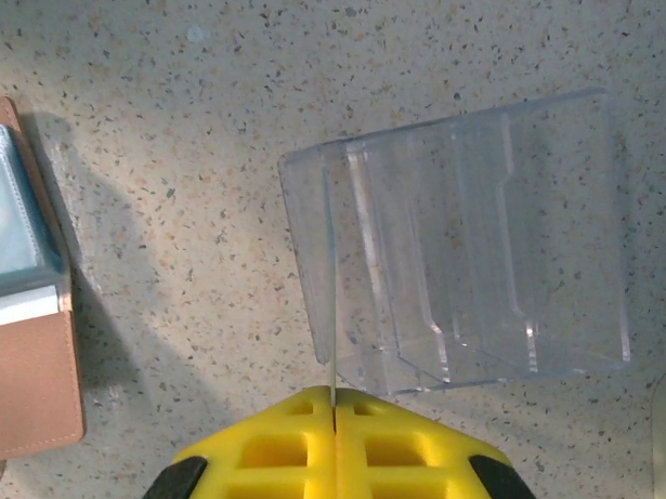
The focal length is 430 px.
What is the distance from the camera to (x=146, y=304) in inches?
8.13

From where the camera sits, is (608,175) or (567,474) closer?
(608,175)

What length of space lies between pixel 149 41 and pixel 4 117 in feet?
0.236

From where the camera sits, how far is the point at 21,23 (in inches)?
7.29

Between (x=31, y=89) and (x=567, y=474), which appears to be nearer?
(x=31, y=89)

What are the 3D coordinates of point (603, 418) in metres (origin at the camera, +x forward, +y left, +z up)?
(0.232, -0.149, -0.093)

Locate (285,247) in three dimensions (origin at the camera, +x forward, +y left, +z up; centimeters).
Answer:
(20.7, 2.3, 0.1)

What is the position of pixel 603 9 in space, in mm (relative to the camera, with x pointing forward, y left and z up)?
(200, -128, 114)

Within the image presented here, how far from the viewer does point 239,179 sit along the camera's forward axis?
201 mm

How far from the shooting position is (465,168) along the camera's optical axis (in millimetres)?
207

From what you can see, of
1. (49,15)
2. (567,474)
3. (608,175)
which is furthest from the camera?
(567,474)

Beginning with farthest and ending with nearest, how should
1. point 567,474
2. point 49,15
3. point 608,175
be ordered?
point 567,474 > point 608,175 > point 49,15

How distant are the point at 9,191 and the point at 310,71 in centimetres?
14.3

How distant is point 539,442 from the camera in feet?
0.758

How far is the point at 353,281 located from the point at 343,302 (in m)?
0.011

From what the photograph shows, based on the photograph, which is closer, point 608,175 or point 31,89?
point 31,89

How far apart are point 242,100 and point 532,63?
0.139 meters

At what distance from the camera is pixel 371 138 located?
202 millimetres

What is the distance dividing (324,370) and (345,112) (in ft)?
0.422

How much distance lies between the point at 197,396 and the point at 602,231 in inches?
8.81

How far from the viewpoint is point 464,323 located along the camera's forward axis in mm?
217

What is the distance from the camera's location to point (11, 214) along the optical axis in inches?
7.20

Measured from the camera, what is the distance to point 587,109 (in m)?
0.207
